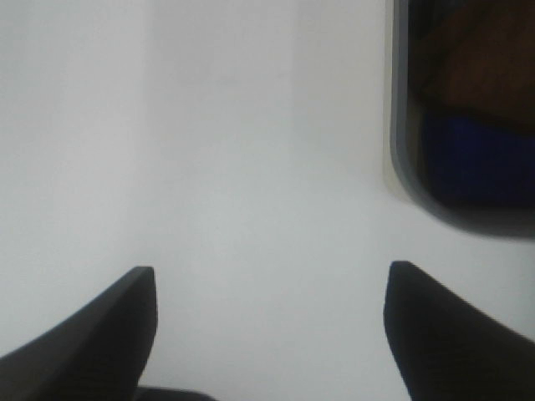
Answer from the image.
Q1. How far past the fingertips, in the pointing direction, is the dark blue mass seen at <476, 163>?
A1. 9.7 inches

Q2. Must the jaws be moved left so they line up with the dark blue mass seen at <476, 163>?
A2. No

